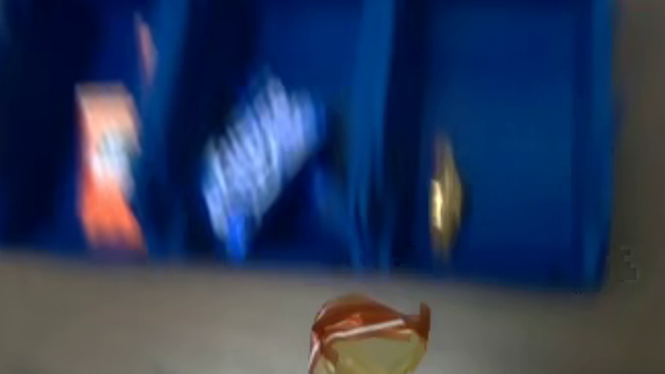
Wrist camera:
### For this image, determine the depth of the blue tray. A rough figure will do.
0.31 m.

### The blue candy — how long is it? A rough figure will do.
0.07 m.

### If I'm looking through this camera, how far away is the blue candy? A rough figure will do.
0.30 m.

